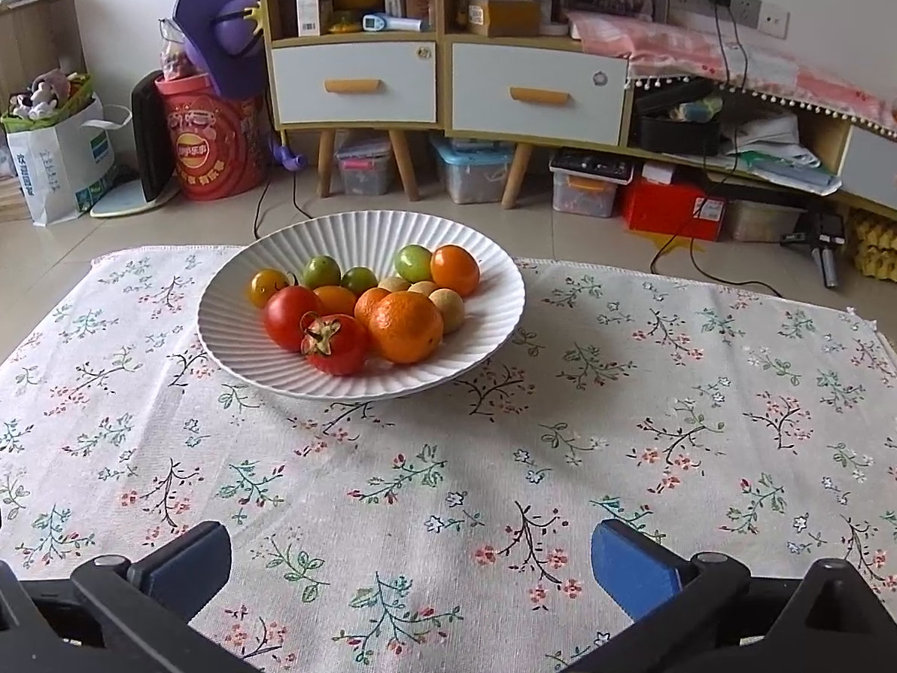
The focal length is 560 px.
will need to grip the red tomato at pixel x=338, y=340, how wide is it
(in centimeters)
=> 3.4 centimeters.
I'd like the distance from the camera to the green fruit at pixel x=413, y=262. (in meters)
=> 0.358 meters.
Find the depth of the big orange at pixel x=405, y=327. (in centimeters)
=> 29.0 centimeters.
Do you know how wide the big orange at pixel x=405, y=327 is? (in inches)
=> 1.5 inches.
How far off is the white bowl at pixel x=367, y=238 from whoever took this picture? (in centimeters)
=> 40.0 centimeters.
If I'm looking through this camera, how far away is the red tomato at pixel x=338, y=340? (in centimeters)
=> 28.6 centimeters.
